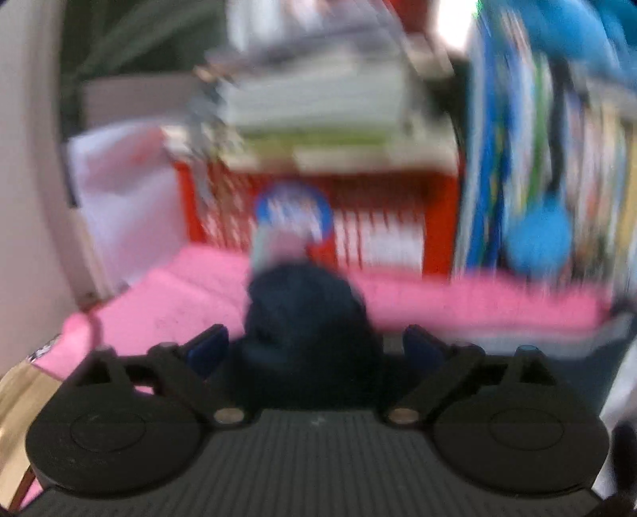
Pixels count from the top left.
### which of the point at x=448, y=57 and the point at x=95, y=220 does the camera see from farther away
The point at x=95, y=220, by depth.

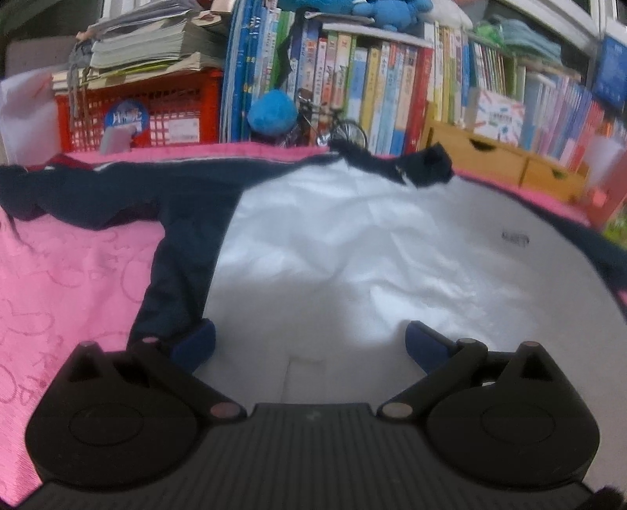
### which of the point at x=147, y=39 and the point at x=231, y=228 does the camera see from farther away
The point at x=147, y=39, by depth.

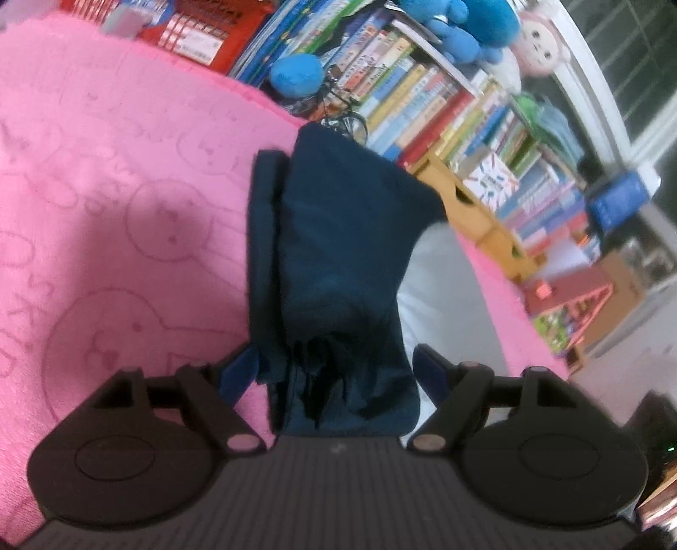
### which of the point at x=516, y=218 and the point at x=298, y=370 does the camera see from farther away
The point at x=516, y=218, by depth.

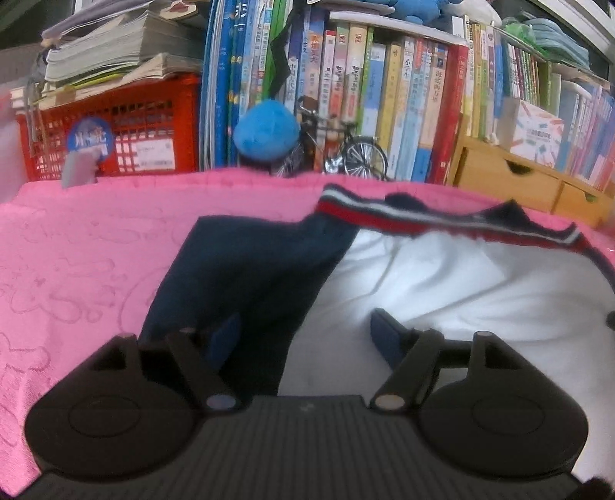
### which of the point at x=479, y=170 and the point at x=441, y=399 does the camera see from farther away
The point at x=479, y=170, by depth.

